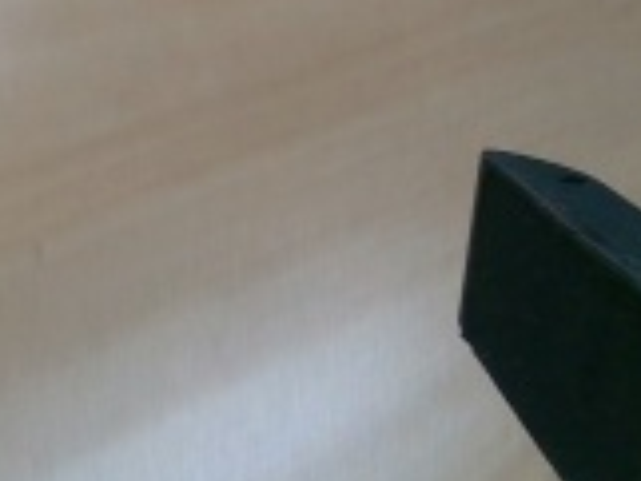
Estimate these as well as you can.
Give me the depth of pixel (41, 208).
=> Close to 21.1 cm.
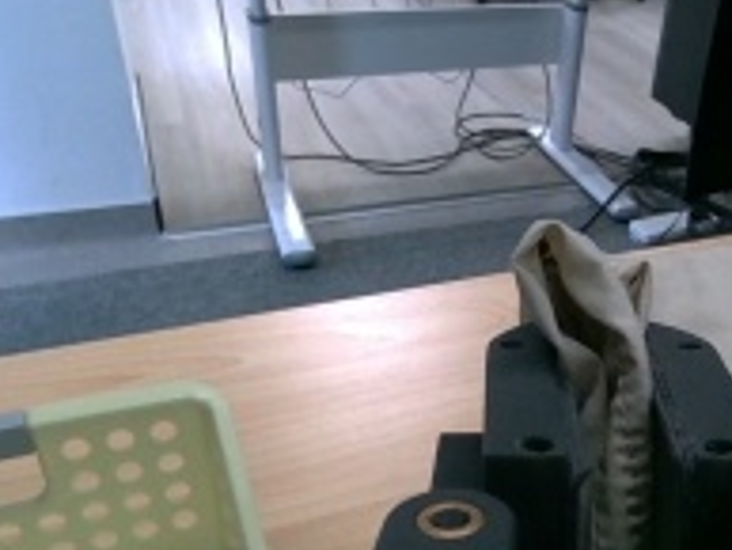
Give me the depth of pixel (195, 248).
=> Close to 181.5 cm.
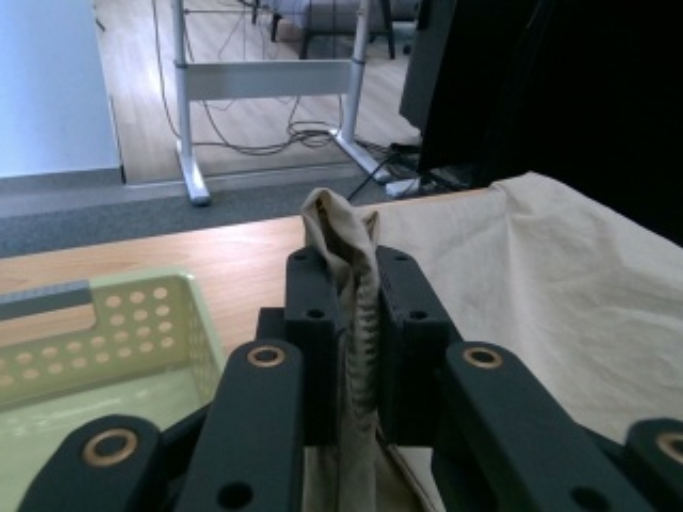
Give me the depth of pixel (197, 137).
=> Close to 211.2 cm.
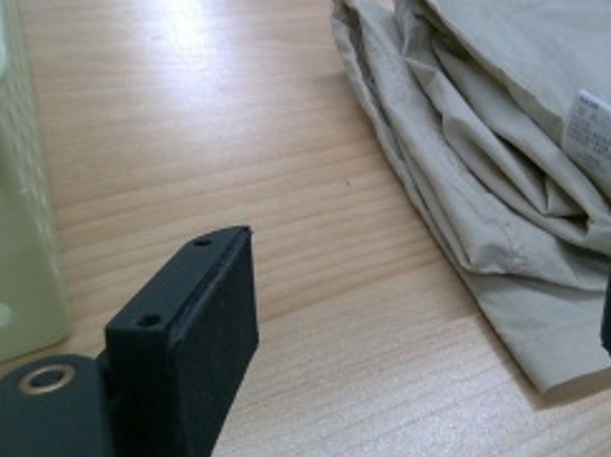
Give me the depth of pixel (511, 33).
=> Close to 23.6 cm.
